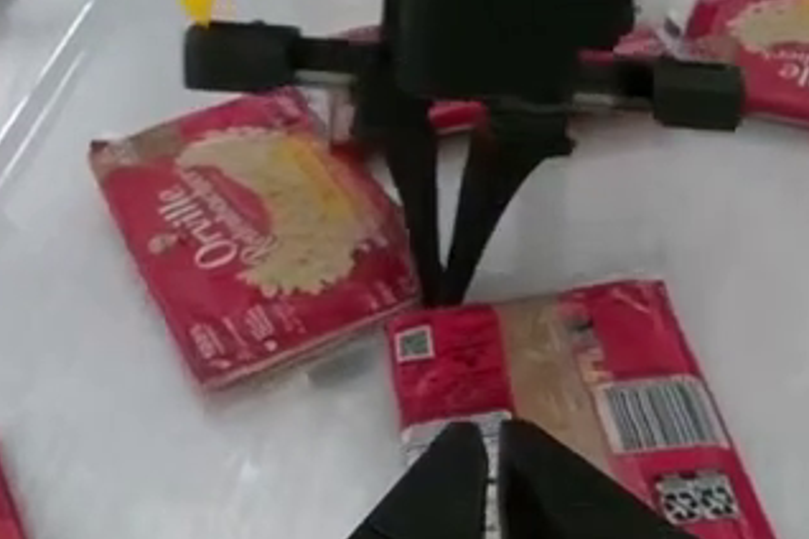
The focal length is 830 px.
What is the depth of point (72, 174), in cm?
40.9
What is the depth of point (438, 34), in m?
0.23
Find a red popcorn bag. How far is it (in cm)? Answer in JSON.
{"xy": [260, 227], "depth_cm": 34.0}
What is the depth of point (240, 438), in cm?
29.6
